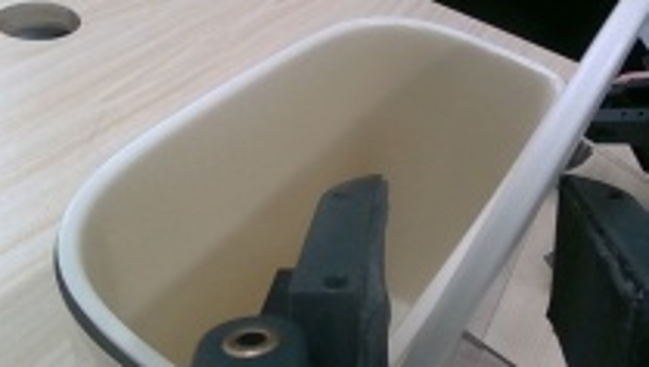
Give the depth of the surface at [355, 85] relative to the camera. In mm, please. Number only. 228
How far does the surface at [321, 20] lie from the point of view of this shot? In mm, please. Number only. 524
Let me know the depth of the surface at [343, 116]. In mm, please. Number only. 231
